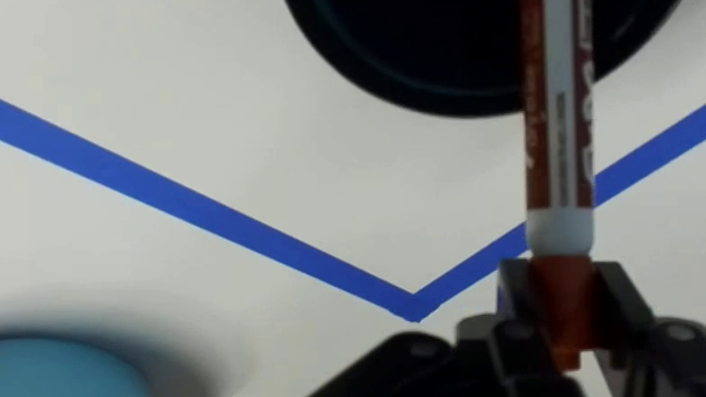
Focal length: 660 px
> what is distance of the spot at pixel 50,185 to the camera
0.343 meters
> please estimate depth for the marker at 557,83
0.151 meters
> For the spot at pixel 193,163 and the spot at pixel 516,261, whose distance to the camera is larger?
the spot at pixel 193,163
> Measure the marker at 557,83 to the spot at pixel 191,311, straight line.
0.332 meters
